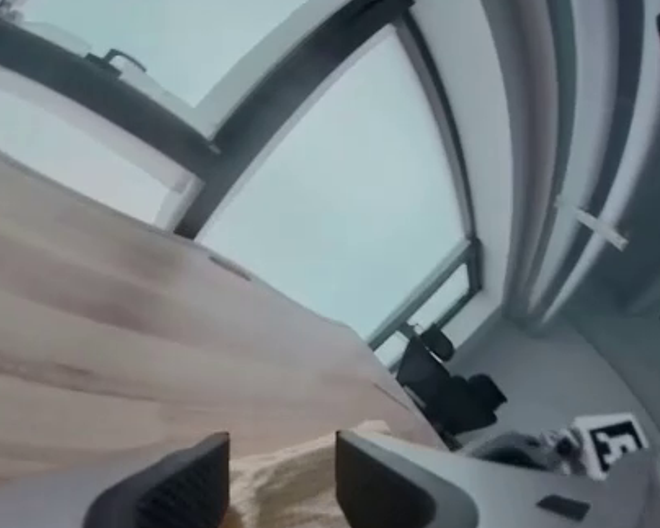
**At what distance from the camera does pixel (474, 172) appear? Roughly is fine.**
Somewhere near 52 inches.

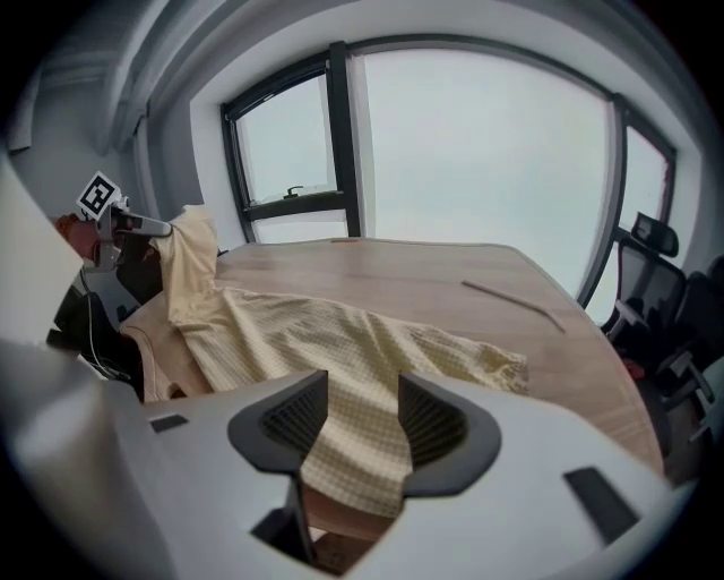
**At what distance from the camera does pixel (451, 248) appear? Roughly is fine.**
Somewhere near 21 inches.

